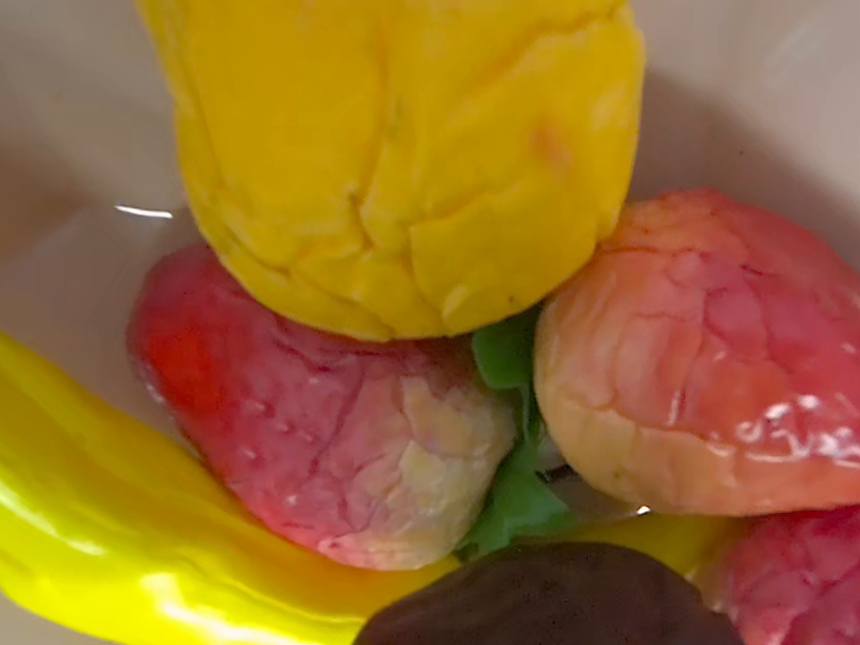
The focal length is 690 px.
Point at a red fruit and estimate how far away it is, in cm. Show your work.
Pixel: (738, 382)
Edges: (660, 509), (851, 269)
Apparent span = √((851 - 660)² + (509 - 269)²) = 307 px
Real span ≈ 4.5 cm
Distance = focal length × real span / apparent span = 690 × 4.5 / 307 = 10.1 cm
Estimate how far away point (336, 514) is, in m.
0.122
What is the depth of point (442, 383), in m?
0.116
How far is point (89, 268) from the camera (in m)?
0.130
